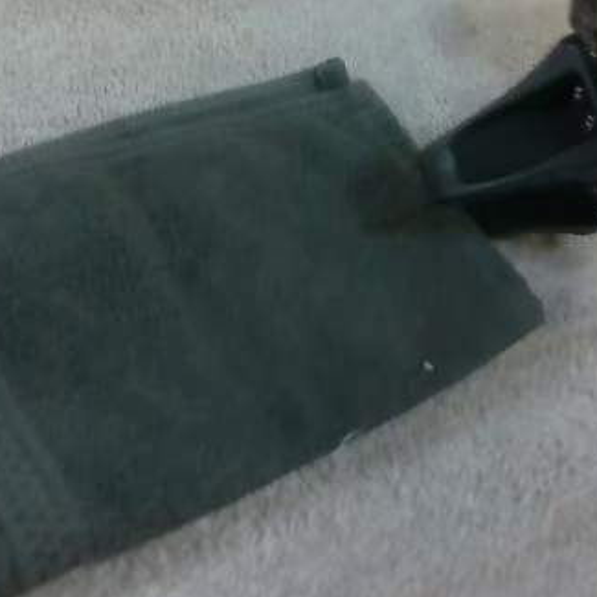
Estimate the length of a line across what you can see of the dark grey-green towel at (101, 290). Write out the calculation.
Real span ~ 13.6 cm
Opposite edges: (33, 148), (206, 511)
Apparent span = sqrt((206 - 33)**2 + (511 - 148)**2) = 402 px
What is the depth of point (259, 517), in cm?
36.3
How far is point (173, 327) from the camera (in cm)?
37.3
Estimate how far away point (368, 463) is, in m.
0.391
